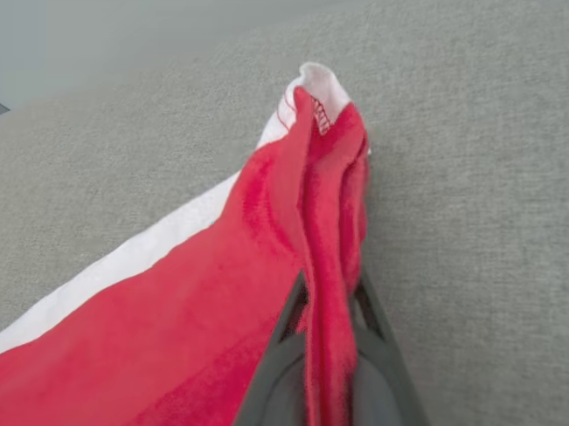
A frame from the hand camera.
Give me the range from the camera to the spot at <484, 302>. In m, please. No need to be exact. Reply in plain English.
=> The camera is 0.12 m from the spot at <484, 302>.
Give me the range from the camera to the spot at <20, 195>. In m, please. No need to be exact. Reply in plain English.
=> The camera is 0.32 m from the spot at <20, 195>.
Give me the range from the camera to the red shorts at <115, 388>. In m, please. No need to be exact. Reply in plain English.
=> The camera is 0.16 m from the red shorts at <115, 388>.
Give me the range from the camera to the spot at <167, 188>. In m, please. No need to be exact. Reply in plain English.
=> The camera is 0.23 m from the spot at <167, 188>.
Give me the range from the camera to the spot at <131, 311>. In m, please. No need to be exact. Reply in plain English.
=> The camera is 0.18 m from the spot at <131, 311>.
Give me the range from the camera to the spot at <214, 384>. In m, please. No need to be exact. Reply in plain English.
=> The camera is 0.14 m from the spot at <214, 384>.
